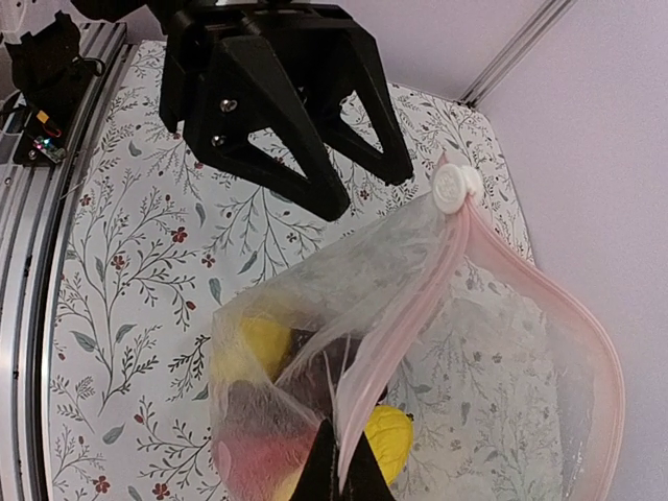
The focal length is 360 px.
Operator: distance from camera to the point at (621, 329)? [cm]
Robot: Depth: 40cm.
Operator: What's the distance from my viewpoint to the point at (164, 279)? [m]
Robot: 0.35m from the camera.
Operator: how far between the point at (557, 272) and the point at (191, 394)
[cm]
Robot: I get 57cm.
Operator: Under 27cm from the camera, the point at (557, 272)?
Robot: no
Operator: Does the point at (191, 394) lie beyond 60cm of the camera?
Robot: no
